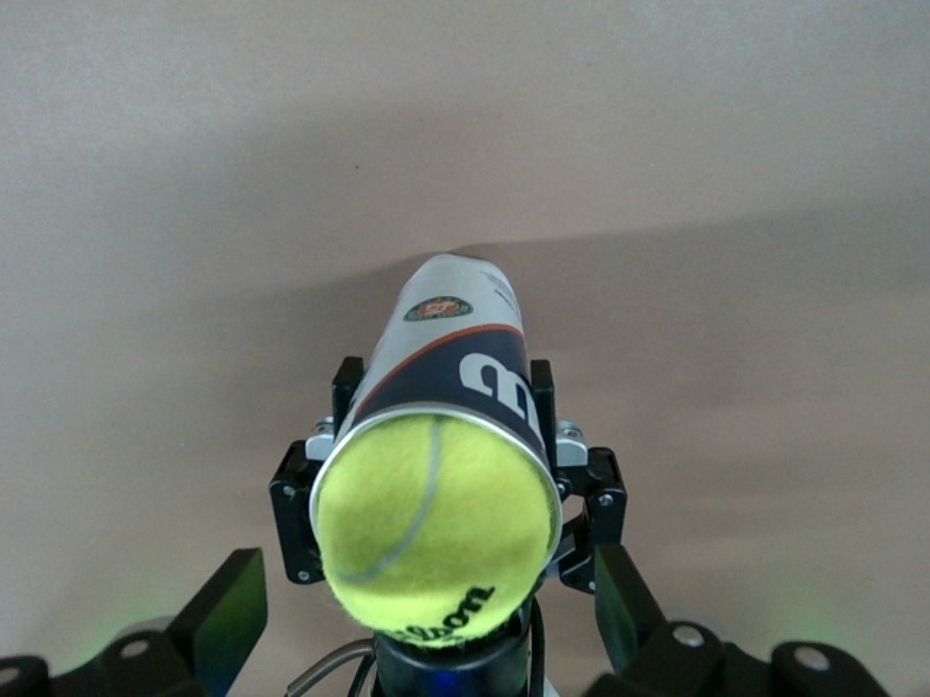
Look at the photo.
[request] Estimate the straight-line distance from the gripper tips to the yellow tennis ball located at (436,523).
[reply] 1.0cm
